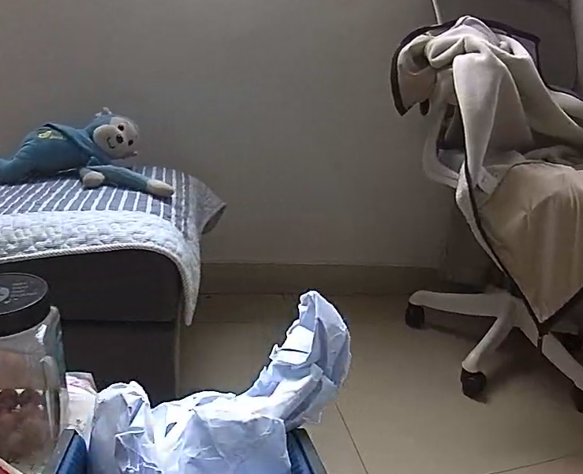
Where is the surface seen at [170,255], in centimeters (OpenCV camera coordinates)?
(-16.4, 2.4, 64.6)

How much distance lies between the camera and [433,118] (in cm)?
119.3

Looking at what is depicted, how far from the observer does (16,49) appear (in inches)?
40.48

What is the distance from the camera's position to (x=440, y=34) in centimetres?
105.2

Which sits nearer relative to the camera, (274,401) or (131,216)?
(274,401)

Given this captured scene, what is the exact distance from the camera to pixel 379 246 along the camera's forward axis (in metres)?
1.452

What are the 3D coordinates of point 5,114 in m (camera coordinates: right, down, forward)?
(-0.705, -0.345, 1.069)

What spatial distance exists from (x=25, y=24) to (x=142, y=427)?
124.7cm

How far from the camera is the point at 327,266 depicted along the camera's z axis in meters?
1.421

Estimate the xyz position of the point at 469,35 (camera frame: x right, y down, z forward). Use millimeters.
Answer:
(394, -437, 932)

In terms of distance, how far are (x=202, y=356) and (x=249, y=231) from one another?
0.409m

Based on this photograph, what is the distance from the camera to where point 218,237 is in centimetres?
132.0

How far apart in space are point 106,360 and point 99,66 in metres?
0.774

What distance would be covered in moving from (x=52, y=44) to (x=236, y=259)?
76.3 cm

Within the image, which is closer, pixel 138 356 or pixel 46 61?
pixel 138 356

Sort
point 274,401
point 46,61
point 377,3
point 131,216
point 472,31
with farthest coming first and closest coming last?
point 377,3
point 46,61
point 472,31
point 131,216
point 274,401

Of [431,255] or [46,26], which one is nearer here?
[46,26]

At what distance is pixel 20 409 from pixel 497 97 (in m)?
0.923

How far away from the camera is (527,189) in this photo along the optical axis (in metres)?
0.844

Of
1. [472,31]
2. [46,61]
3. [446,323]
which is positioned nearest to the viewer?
[472,31]

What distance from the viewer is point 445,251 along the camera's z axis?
1.509 m

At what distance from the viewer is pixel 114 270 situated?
2.082 feet

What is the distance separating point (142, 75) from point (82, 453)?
1184 millimetres
